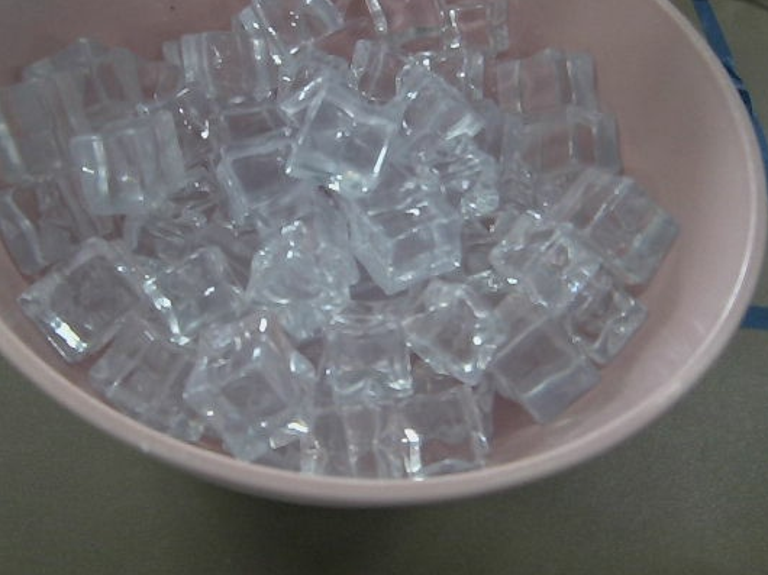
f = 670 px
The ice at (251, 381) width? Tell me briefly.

Something like 0.027 meters.

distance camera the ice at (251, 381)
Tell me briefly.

0.159 meters.

